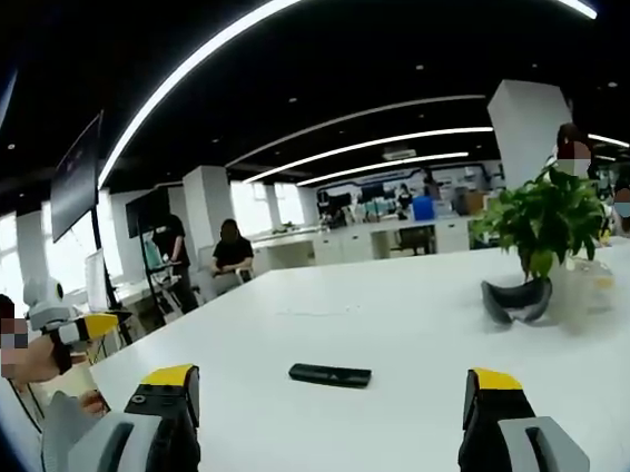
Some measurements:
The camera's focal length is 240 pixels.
> Quick one: depth of the remote located at (x=330, y=375), in metres?
0.34 meters
> Please determine whether point (x=494, y=222) is closer to the camera than point (x=407, y=195).
yes
> If you stretched a string from point (x=407, y=195) straight to the remote located at (x=330, y=375), how long would it be, in metres?
4.74 meters
> Could you tell me how far apart point (x=209, y=235) and point (x=453, y=244) really are, in metres?
3.49 meters
> Range to point (x=453, y=244), in metres?
2.28 meters
> How far is point (x=174, y=110) from me, looking through this camera, in metres?
1.88 meters
